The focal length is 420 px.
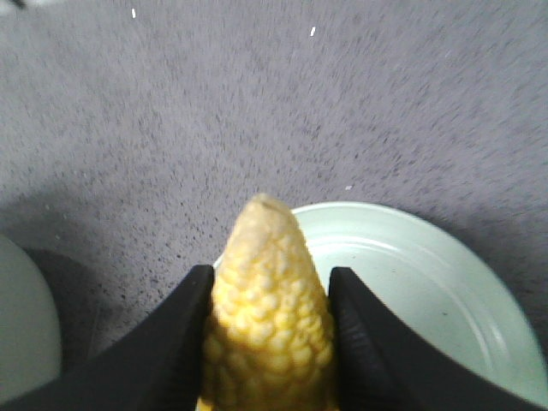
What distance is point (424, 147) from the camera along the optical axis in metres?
0.304

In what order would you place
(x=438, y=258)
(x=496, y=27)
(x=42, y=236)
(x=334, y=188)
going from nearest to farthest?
(x=438, y=258), (x=334, y=188), (x=496, y=27), (x=42, y=236)

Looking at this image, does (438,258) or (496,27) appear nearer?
(438,258)

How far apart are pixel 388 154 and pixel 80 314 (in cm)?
25.9

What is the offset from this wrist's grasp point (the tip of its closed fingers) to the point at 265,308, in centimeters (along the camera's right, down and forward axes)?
(-0.2, -0.5, -2.8)

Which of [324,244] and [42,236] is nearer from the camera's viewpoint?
[324,244]

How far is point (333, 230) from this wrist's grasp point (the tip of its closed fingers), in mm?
159

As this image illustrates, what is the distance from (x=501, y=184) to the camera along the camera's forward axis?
0.277 m

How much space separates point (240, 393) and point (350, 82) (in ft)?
0.974

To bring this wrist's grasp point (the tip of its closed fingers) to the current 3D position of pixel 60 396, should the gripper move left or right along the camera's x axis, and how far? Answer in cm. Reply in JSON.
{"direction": "left", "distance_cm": 3.0}

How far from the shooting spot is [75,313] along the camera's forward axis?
325 millimetres

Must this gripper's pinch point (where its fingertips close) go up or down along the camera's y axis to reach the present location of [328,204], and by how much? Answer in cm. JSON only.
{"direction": "up", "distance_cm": 2.3}

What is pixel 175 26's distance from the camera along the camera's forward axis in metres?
0.435

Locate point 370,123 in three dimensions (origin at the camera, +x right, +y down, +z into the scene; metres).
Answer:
(0.075, -0.053, 0.325)

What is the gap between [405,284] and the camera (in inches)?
10.13

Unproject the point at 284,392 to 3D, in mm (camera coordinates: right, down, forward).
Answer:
(3, 43, 92)

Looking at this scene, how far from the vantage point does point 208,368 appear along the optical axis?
0.096 meters

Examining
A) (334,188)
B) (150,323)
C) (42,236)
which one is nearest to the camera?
(150,323)

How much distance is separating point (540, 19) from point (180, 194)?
1.028ft

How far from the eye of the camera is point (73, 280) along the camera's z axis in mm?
338

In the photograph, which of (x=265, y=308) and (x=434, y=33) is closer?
(x=265, y=308)

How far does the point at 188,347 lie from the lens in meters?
0.085

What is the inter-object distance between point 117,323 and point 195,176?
0.125m

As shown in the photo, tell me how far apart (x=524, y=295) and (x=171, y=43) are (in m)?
0.369

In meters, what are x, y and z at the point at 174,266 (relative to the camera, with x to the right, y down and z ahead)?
(-0.074, 0.055, 0.321)

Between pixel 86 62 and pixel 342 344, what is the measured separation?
0.438 metres

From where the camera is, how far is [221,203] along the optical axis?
0.332 meters
